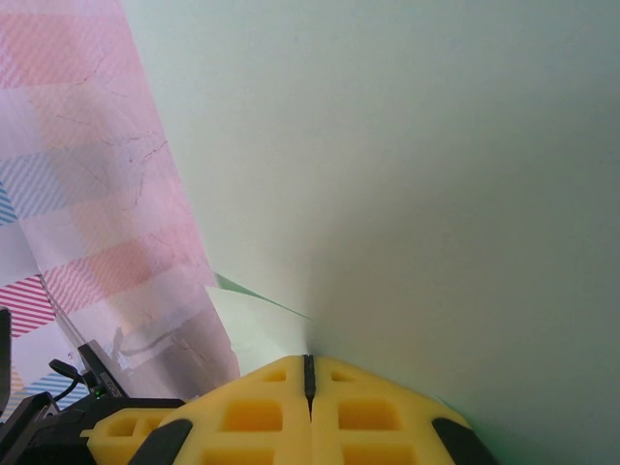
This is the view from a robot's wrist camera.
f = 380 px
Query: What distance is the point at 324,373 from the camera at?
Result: 7.9 centimeters.
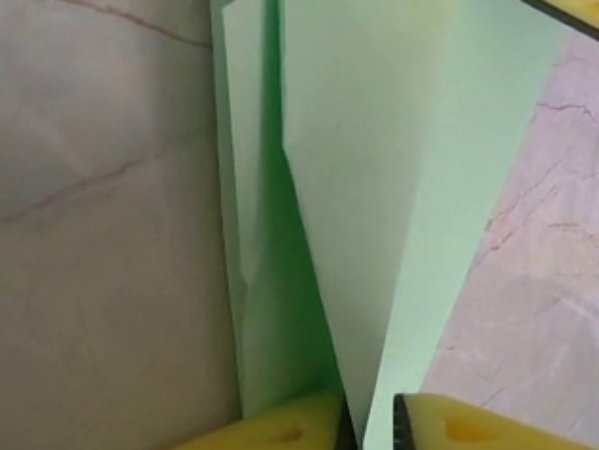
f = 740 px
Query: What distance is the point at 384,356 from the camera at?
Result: 10.7 centimeters.
